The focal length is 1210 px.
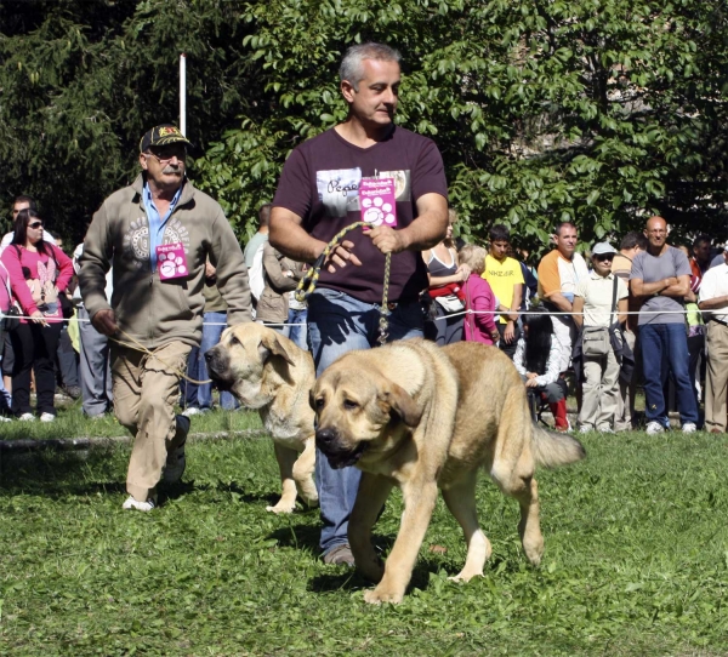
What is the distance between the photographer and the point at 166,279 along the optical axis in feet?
26.4

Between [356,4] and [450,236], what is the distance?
5.94 m

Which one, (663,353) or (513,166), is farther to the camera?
(513,166)

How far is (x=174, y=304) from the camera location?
8.07m

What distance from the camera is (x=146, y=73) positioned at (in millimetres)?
18703

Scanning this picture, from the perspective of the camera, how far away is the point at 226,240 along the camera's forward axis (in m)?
8.24

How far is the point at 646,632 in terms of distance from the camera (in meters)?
5.00

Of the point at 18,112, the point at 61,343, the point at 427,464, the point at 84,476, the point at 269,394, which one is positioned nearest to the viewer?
the point at 427,464

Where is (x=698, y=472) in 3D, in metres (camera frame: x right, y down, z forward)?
(2.65, 1.14, 9.59)

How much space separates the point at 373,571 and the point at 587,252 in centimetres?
1135

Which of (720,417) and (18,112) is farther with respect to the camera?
(18,112)

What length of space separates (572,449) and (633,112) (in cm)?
1245

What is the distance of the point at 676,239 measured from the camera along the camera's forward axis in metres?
18.5

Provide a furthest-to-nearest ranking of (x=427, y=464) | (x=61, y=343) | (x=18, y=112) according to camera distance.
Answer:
(x=18, y=112) → (x=61, y=343) → (x=427, y=464)

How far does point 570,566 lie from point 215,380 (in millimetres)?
2775

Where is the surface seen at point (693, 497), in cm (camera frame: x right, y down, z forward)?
(228, 117, 838)

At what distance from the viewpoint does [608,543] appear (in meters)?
6.91

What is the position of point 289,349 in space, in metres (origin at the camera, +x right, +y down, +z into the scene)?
(-0.50, 0.14, 8.03)

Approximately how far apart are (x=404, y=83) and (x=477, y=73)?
40.6 inches

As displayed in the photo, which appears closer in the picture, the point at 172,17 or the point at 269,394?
the point at 269,394

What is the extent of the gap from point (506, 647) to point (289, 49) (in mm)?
13670

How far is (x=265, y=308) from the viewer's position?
12.8 meters

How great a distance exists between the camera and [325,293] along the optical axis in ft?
20.4
